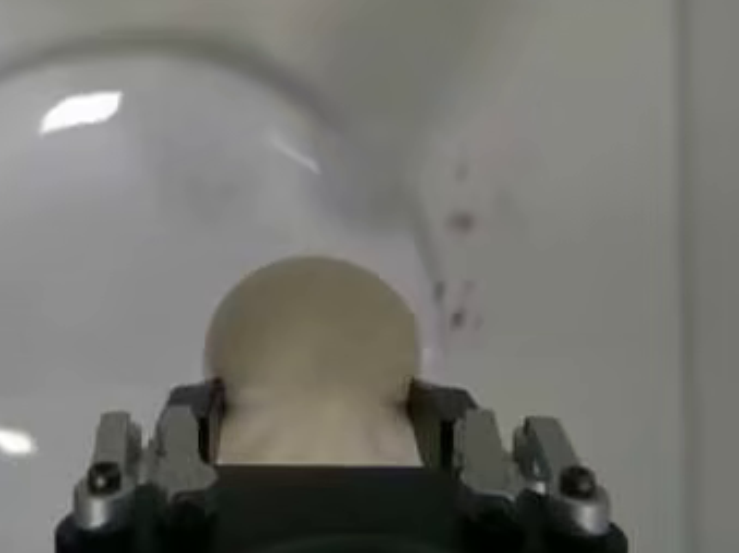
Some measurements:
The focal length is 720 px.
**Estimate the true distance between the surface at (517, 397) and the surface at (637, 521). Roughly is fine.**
approx 111 millimeters

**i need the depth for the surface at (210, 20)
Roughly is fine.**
376 millimeters, roughly.

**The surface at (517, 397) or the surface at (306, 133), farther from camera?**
The more distant is the surface at (517, 397).

